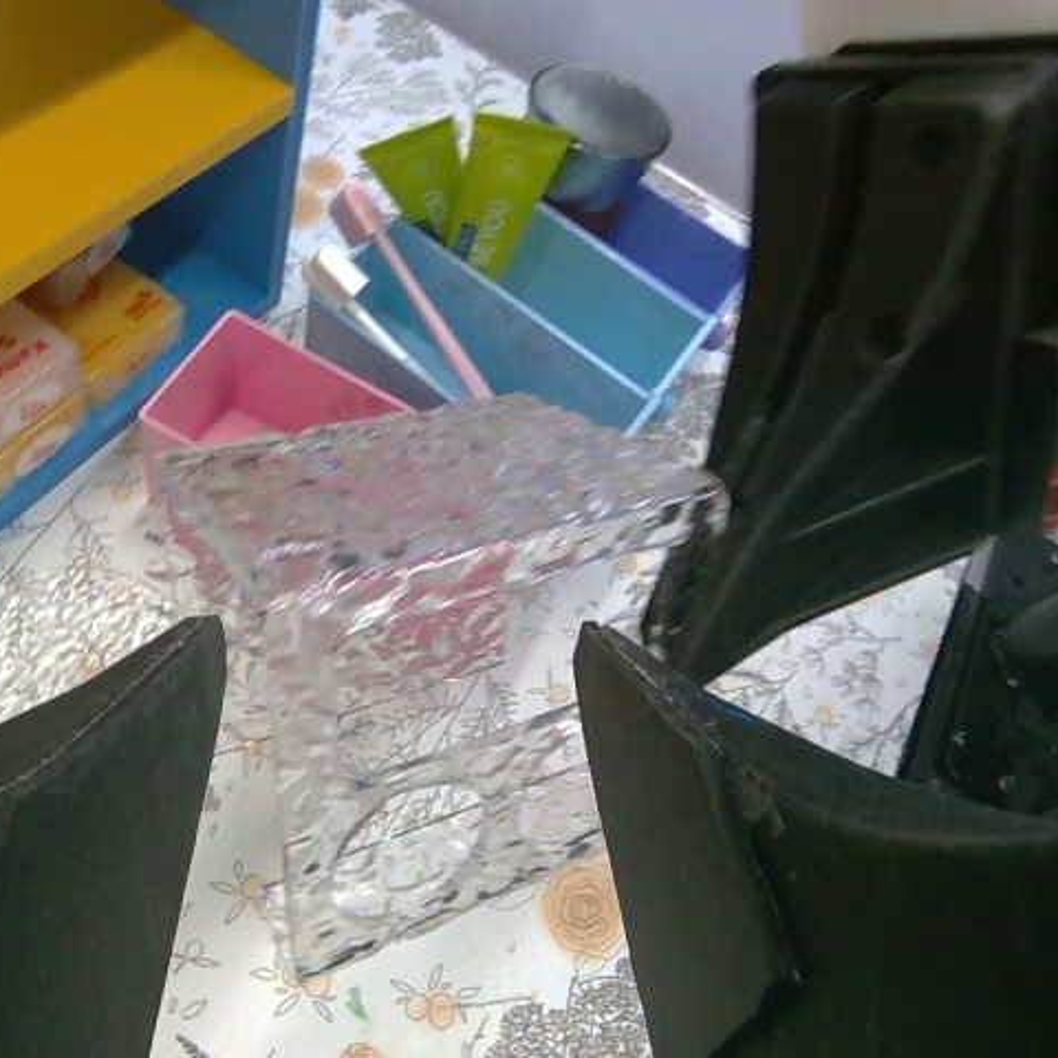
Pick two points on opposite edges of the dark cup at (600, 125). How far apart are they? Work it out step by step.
Physical span ≈ 8.2 cm
Edge pixels: (590, 68), (616, 206)
Span in the image = √((616 − 590)² + (206 − 68)²) = 140 px
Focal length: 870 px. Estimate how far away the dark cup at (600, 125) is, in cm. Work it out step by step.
Depth = focal length × physical span ÷ span in the image = 870 × 8.2 ÷ 140 = 51.0 cm
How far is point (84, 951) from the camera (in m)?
0.09
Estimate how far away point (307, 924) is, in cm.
17.3
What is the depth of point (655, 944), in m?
0.10
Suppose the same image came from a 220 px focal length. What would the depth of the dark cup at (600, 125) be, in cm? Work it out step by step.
Depth = focal length × physical span ÷ span in the image = 220 × 8.2 ÷ 140 = 12.9 cm
